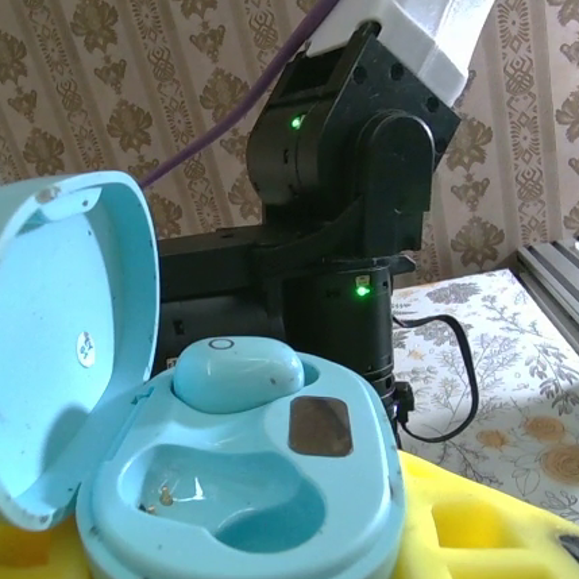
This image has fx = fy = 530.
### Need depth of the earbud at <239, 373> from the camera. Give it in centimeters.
9.0

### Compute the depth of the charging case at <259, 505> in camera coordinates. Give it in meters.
0.071

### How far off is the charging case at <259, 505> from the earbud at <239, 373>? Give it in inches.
1.0

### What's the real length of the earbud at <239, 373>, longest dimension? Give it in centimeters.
2.3

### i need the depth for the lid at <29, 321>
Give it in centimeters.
8.4

